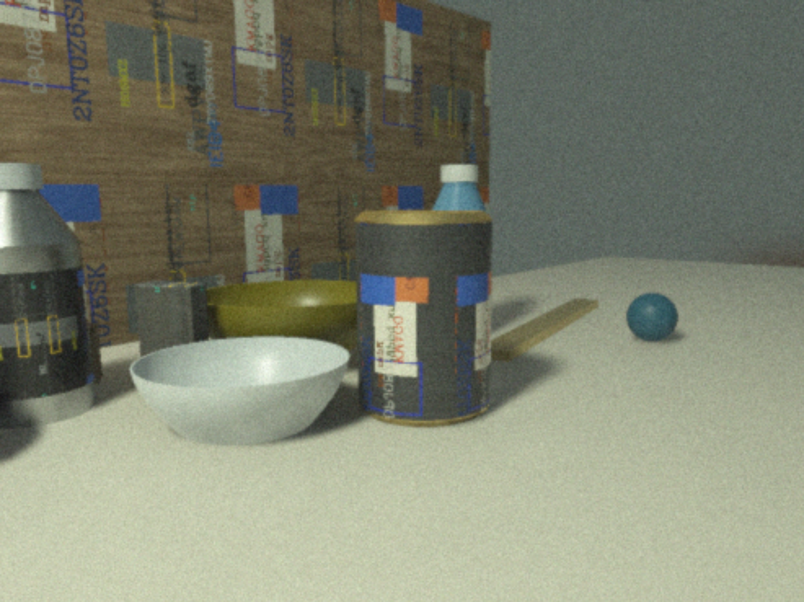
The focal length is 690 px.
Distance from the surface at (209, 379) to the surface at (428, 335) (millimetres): 140 mm
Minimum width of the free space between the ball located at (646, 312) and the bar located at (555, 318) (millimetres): 59 mm
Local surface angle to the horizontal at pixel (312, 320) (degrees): 77°
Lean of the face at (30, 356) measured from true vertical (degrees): 0°
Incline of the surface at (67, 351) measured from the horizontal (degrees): 90°
